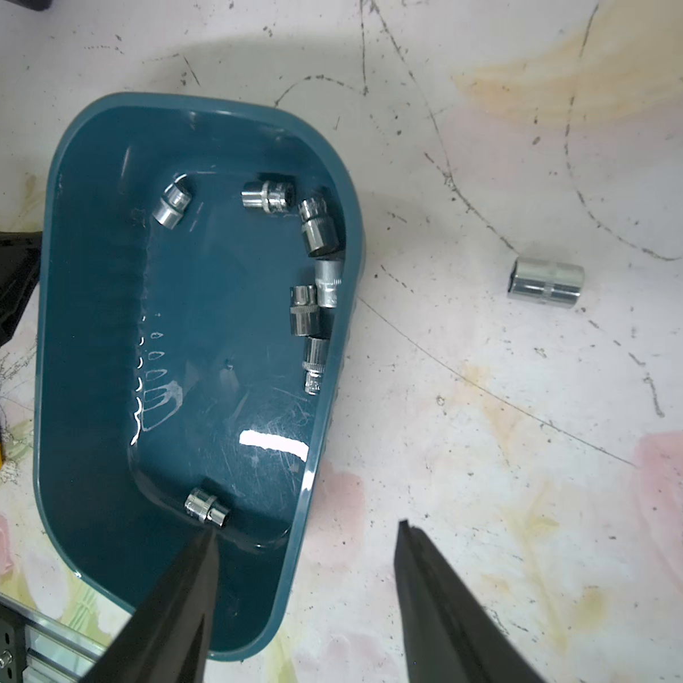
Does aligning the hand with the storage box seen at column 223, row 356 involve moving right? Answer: no
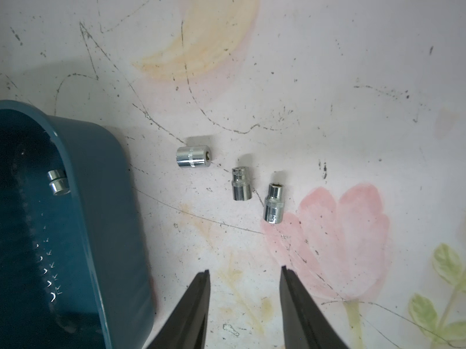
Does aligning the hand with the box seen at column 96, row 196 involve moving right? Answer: no
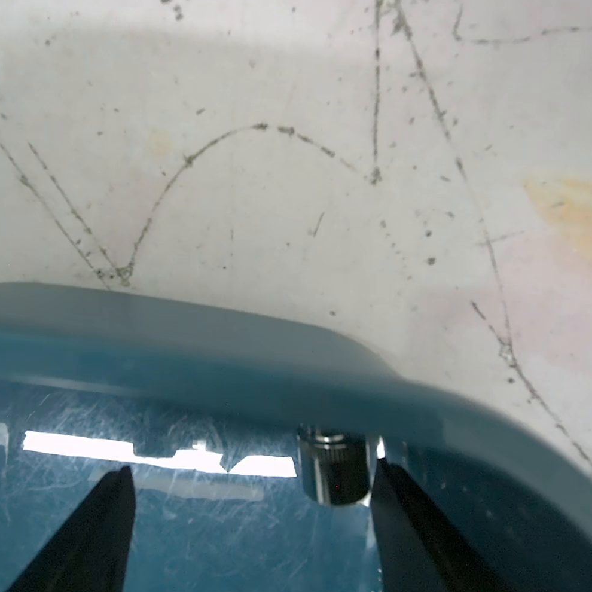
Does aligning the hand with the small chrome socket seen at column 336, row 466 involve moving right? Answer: yes
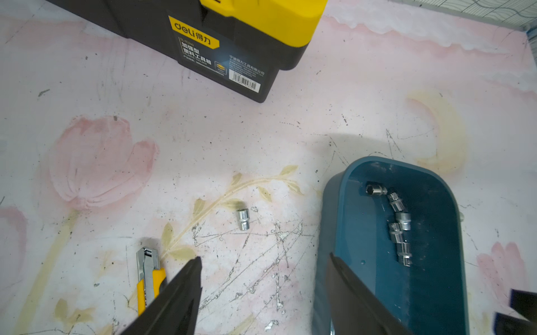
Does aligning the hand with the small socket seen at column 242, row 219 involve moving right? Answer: no
